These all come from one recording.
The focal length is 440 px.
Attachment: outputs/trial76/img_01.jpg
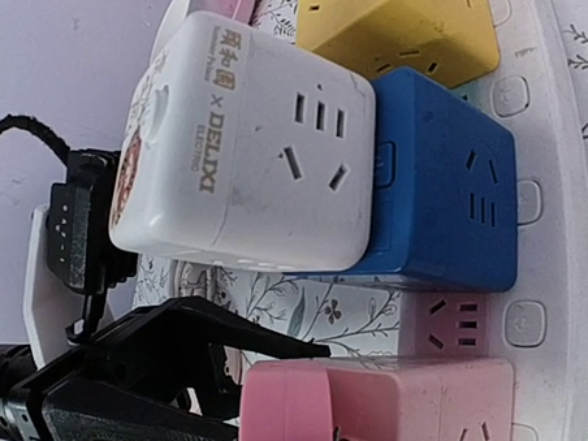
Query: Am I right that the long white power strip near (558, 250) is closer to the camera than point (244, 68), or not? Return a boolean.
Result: False
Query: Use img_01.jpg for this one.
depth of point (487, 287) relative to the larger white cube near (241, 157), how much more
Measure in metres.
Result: 0.036 m
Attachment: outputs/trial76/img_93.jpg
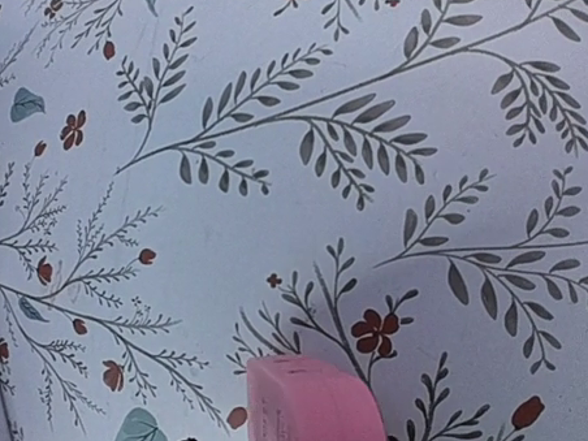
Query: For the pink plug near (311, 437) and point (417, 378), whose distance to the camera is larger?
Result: Point (417, 378)
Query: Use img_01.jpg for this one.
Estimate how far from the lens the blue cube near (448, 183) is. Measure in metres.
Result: 0.117 m
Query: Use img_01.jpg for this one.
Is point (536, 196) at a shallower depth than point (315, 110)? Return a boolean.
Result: False
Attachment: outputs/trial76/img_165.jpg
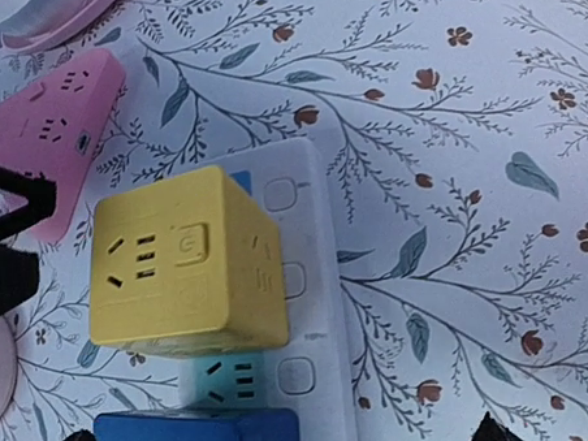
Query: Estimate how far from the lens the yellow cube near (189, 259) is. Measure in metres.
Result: 0.141 m
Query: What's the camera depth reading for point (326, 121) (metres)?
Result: 0.250 m
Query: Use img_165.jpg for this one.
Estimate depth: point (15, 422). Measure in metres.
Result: 0.248 m
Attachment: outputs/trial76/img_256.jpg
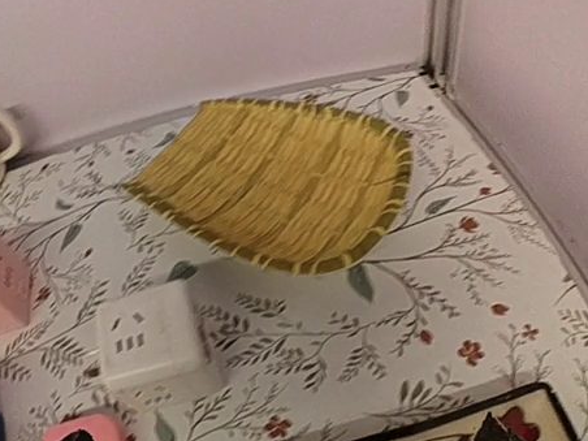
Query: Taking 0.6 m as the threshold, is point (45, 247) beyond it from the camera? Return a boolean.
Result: False
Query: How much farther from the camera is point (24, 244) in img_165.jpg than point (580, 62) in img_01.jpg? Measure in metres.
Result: 0.144 m
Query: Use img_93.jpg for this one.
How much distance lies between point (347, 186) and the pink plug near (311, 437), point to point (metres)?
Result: 0.070 m
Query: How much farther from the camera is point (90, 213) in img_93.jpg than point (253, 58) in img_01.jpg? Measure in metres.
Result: 0.059 m
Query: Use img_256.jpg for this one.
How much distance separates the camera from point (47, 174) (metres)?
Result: 0.410 m
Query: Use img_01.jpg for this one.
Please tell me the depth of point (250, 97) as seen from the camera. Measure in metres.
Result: 0.097 m
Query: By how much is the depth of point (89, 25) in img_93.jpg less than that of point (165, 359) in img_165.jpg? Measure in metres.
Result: 0.058 m
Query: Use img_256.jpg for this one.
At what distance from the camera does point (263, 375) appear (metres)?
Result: 0.259 m
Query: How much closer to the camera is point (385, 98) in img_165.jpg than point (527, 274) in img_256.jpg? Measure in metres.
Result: 0.042 m
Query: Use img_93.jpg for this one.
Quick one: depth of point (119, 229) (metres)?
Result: 0.150 m
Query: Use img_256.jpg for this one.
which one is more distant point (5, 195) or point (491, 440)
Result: Point (5, 195)
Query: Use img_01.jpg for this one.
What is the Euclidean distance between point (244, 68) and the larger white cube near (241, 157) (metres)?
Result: 0.021 m
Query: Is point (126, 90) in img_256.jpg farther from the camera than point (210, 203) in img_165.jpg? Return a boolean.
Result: True
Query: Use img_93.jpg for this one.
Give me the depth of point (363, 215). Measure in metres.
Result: 0.120 m
